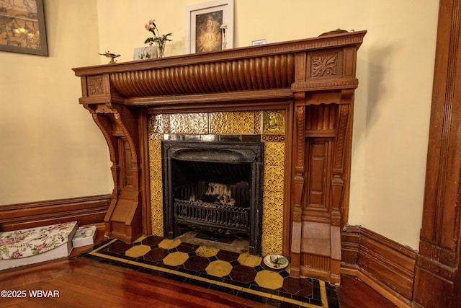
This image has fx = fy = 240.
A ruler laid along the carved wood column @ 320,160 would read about 3.6 feet.
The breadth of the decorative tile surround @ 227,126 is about 2.7 feet.
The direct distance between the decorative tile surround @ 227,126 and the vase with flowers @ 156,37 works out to 2.3 feet.
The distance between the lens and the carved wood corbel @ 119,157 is 5.3 feet.
